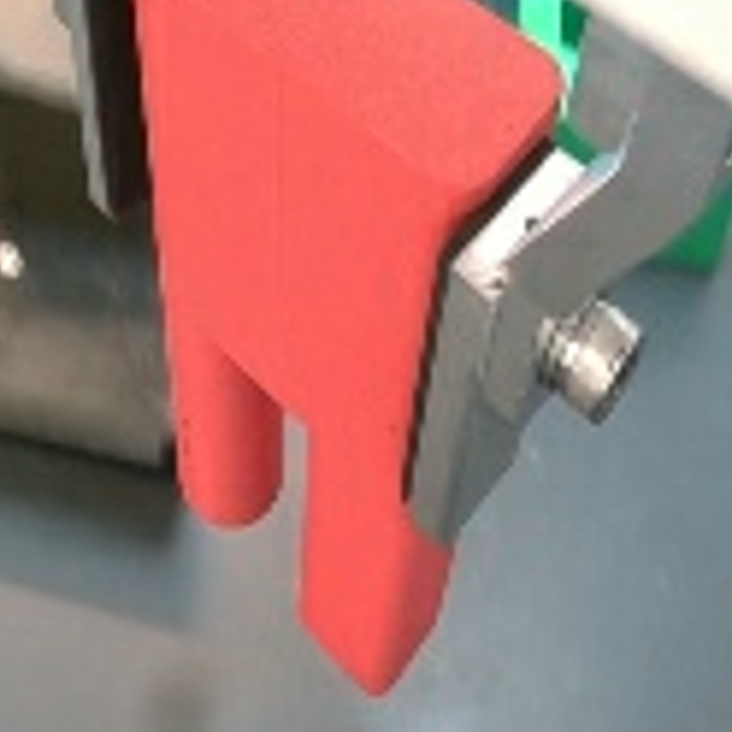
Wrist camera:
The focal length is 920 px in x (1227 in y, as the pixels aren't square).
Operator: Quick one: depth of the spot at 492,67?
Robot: 12.3 cm.
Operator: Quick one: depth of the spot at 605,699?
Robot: 28.9 cm.
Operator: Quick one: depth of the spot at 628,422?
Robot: 34.2 cm.
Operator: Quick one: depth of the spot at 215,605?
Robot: 30.4 cm.
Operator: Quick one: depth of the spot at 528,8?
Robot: 38.0 cm.
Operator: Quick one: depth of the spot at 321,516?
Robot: 16.6 cm.
